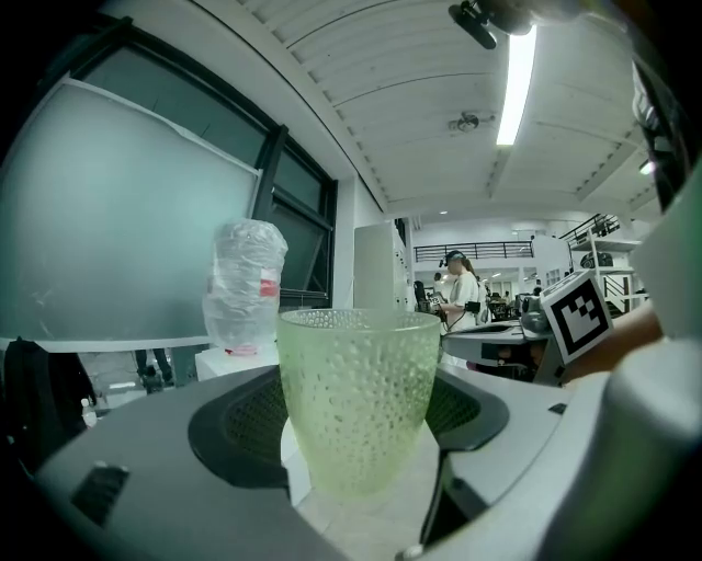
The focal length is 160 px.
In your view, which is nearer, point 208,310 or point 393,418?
point 393,418

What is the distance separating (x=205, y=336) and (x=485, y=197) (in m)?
3.861

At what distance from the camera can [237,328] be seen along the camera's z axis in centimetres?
43.5

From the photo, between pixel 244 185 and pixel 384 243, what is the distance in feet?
4.343

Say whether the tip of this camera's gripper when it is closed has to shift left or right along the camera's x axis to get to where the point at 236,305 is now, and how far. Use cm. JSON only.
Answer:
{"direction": "left", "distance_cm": 35.9}

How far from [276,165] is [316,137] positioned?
1.988 ft

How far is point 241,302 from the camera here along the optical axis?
0.447 m

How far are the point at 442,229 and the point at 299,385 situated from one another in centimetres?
860.1

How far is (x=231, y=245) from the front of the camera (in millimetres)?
445

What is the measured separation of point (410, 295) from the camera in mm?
2376

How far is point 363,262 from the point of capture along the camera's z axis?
5.554 feet

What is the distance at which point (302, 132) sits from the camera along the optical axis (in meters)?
1.263

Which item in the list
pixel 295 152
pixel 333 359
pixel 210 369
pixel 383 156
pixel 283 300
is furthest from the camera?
pixel 383 156

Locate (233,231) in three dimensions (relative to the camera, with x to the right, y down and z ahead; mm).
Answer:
(-383, -159, 453)

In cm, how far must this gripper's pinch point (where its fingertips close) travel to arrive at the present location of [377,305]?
149.1

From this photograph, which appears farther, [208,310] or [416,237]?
[416,237]

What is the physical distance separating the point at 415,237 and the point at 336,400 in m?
8.438

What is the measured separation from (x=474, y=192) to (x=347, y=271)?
2634 mm

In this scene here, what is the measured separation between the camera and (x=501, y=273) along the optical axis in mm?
5808

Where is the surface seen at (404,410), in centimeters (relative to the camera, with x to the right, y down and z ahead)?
(2.7, 6.8, 7.2)

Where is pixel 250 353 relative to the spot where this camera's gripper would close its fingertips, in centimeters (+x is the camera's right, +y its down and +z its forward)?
(-33.8, 18.2, 35.4)

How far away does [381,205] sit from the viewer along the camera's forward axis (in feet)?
9.116

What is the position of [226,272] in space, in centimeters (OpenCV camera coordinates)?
(-38.4, -2.7, 43.4)

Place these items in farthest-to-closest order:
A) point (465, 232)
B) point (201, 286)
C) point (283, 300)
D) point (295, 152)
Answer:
point (465, 232) → point (295, 152) → point (283, 300) → point (201, 286)

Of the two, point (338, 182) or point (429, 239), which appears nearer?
point (338, 182)

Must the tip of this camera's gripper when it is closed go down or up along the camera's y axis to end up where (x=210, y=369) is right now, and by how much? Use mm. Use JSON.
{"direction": "down", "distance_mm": 216}

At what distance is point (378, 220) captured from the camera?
273.4cm
